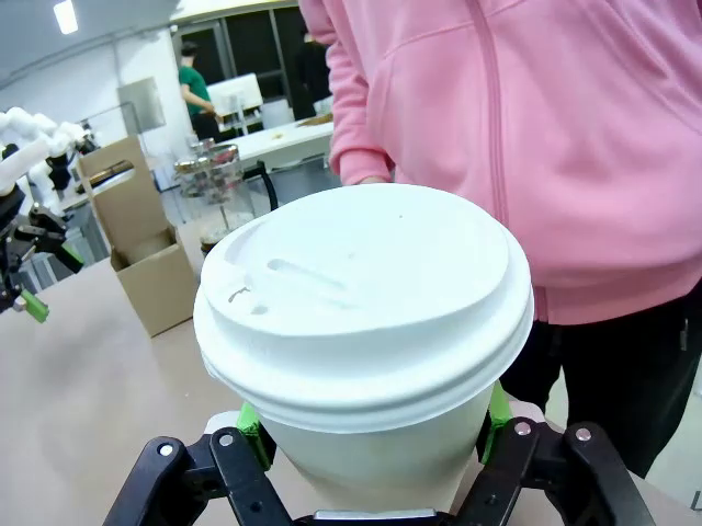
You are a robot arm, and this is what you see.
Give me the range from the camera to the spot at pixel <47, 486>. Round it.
about 24 centimetres

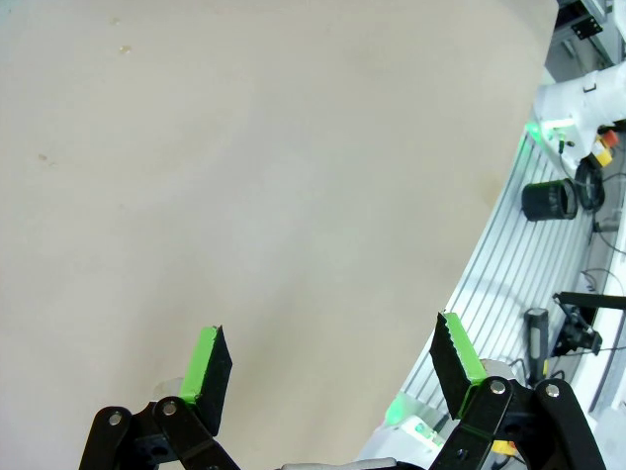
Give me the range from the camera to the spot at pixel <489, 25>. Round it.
about 46 centimetres

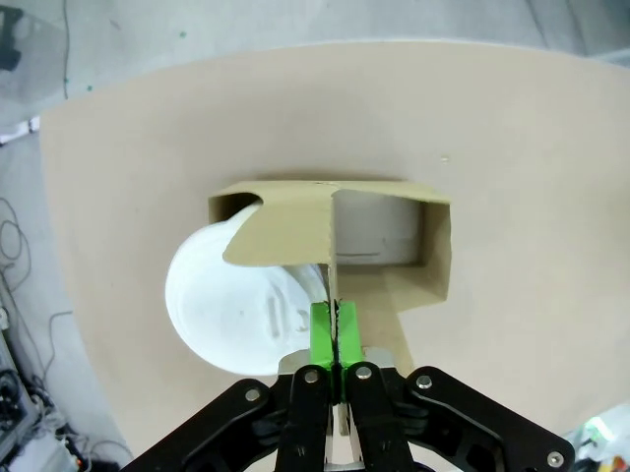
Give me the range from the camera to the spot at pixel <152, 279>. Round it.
about 38 centimetres

